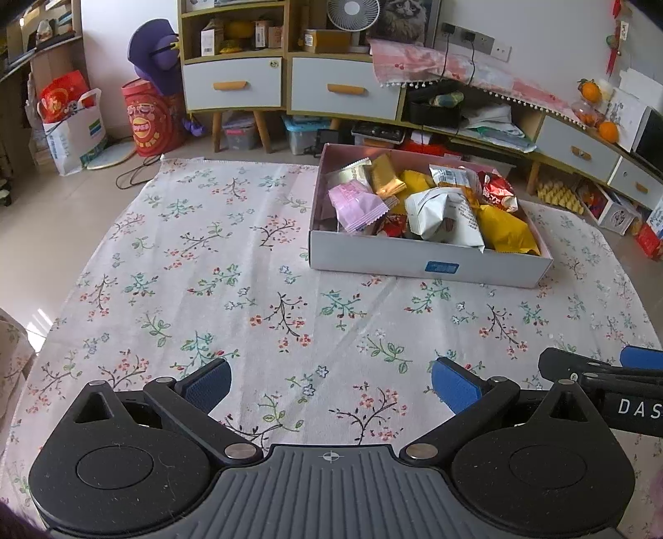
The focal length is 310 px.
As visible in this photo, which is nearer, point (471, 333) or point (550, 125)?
point (471, 333)

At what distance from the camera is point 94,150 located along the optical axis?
1060 mm

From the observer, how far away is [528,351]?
24.0 cm

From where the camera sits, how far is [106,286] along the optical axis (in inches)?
10.16

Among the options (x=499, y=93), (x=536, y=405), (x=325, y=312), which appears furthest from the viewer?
(x=499, y=93)

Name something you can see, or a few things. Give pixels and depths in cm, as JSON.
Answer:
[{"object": "floral cloth", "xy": [248, 290], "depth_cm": 27.0}]

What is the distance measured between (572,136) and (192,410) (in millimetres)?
1362

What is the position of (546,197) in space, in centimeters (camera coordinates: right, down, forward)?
(92.1, -38.1, 106.3)

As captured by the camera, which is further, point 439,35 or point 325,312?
point 439,35

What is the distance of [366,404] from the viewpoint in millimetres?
210

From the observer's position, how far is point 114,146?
1.159 m

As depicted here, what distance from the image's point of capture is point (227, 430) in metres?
0.067

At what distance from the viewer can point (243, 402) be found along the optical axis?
8.04 inches

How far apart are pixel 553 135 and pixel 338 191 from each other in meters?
1.105

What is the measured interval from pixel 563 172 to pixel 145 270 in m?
1.662

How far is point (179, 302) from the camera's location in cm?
25.6

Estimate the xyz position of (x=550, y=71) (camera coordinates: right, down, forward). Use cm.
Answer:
(93.4, -92.5, 83.0)

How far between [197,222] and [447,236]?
270 millimetres
